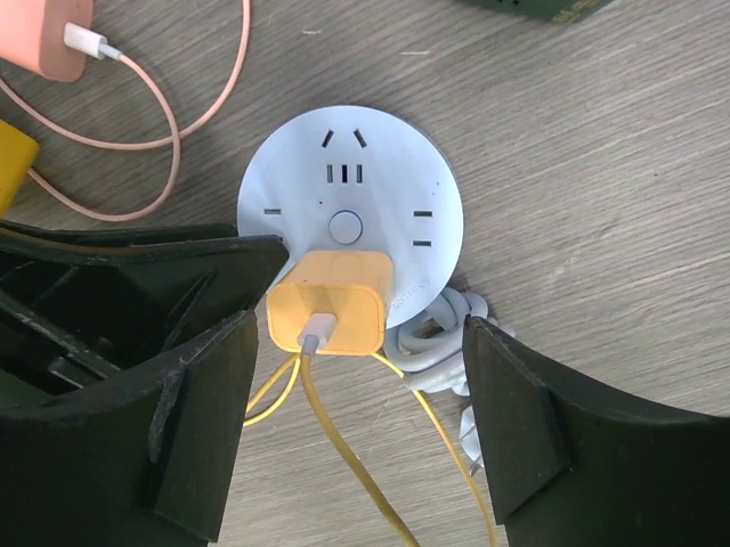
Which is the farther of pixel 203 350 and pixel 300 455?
pixel 300 455

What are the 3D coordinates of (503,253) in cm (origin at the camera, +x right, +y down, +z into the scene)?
(6.7, -0.9, 21.8)

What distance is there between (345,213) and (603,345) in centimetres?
14.9

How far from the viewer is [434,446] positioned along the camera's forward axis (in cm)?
25.9

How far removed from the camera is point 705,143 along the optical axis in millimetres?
192

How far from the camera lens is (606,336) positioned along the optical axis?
8.84 inches

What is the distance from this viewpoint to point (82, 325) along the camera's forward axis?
0.456 feet

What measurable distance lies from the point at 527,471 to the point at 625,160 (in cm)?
16.5

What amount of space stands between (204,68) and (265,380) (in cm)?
16.7

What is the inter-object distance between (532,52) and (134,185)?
202 millimetres

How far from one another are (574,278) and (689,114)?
84 millimetres

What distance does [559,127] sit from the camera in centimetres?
19.7

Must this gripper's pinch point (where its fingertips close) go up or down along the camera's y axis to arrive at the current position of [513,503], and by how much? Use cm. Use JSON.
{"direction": "down", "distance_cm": 3.2}

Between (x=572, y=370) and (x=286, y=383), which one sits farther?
(x=286, y=383)

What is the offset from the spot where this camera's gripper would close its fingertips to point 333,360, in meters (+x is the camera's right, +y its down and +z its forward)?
(-0.016, 0.031, 0.099)

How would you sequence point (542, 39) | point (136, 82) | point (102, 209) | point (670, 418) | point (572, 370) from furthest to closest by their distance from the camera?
point (102, 209), point (136, 82), point (542, 39), point (572, 370), point (670, 418)

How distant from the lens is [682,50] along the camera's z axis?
0.598 feet

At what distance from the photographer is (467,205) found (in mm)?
213

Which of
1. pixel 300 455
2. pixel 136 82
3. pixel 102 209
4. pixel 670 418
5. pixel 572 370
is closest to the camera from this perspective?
pixel 670 418

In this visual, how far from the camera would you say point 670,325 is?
0.219 m

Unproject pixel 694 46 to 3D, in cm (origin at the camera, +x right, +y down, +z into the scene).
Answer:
(13.4, -9.3, 18.1)

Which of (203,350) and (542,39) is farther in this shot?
(542,39)

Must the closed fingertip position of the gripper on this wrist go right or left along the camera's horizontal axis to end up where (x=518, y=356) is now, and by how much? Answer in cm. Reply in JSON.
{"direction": "right", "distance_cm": 3.8}

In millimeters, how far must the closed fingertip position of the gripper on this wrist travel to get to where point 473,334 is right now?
38

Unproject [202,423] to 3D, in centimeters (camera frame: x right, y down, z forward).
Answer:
(-3.7, 3.4, 10.1)

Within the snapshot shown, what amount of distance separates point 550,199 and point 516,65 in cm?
6.1

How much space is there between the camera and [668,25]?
7.09 inches
